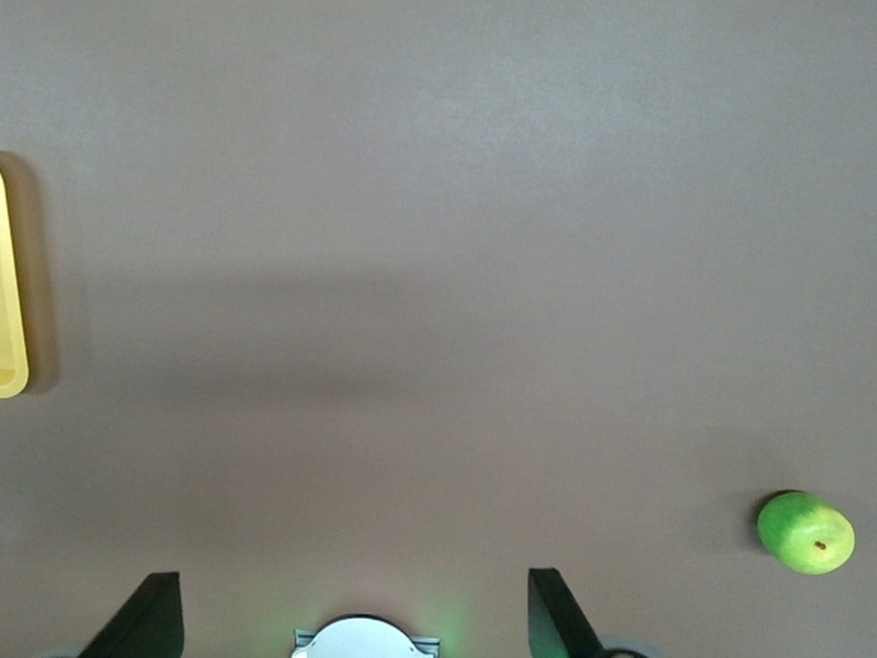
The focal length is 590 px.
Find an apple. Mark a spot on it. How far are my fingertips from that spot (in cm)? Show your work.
Where the fingertips would meet: at (355, 581), depth ≈ 16.4 cm
Apple: at (810, 538), depth ≈ 60.2 cm
Ahead = object depth − fingertip depth = 60.2 − 16.4 = 43.8 cm
Right of the fingertips ≈ 44.2 cm
Down from the fingertips ≈ 11.8 cm
Distance = √(ahead² + right² + down²) = √(43.8² + 44.2² + 11.8²) = 63.3 cm
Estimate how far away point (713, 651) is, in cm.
72.7
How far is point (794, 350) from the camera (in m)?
0.609
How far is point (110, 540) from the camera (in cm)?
73.1
